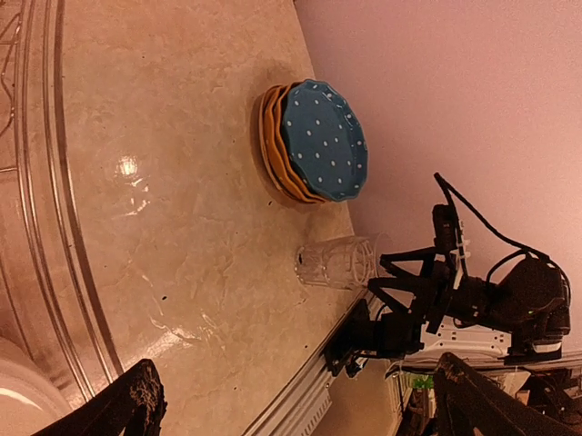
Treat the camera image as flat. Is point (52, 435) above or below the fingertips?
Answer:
below
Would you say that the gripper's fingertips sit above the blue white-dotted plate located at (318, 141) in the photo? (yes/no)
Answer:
no
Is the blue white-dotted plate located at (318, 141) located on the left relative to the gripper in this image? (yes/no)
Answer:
no
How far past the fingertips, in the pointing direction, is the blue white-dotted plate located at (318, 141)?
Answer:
41.7 centimeters
